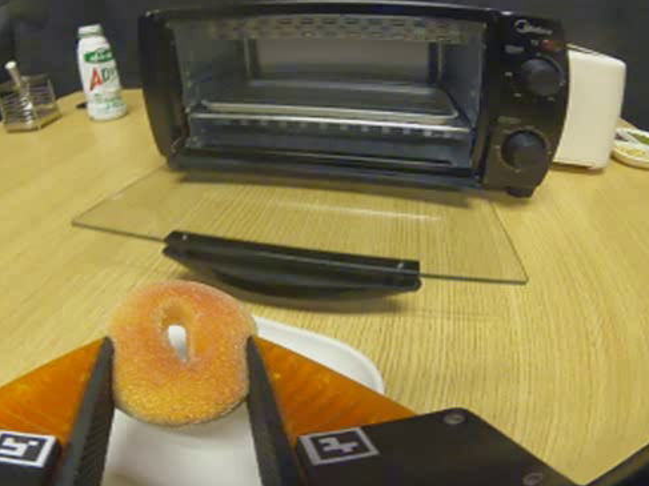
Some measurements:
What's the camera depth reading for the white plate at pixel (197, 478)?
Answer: About 5.9 inches.
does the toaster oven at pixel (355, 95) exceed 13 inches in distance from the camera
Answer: Yes.
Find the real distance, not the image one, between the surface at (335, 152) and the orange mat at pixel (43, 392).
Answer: About 12.4 inches.
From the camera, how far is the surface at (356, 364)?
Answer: About 8.2 inches.
